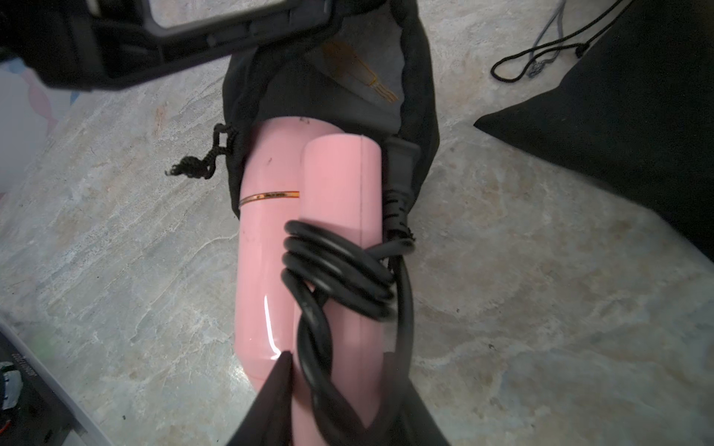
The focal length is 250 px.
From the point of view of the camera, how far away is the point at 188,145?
1.147ft

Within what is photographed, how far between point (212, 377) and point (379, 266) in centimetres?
25.3

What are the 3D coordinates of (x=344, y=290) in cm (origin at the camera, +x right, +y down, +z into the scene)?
(0.1, 1.9, 7.7)

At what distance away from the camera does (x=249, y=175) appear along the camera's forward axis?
11.4 centimetres

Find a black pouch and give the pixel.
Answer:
(333, 89)

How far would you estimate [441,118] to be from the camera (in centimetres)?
28.9

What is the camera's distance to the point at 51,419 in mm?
265

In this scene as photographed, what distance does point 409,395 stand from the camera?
0.230 ft

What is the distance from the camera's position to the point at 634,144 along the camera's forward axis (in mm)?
173

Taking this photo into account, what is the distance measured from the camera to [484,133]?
27.3cm

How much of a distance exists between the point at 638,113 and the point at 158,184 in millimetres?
488

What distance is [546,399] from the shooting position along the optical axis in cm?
19.6

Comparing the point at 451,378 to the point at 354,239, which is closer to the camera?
the point at 354,239

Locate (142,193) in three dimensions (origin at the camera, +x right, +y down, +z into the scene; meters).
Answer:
(-0.269, -0.038, 0.339)

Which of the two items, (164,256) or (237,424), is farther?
(164,256)

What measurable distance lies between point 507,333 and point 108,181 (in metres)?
0.519

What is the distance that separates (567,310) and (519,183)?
11.4 cm

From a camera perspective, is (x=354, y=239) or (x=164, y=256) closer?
(x=354, y=239)
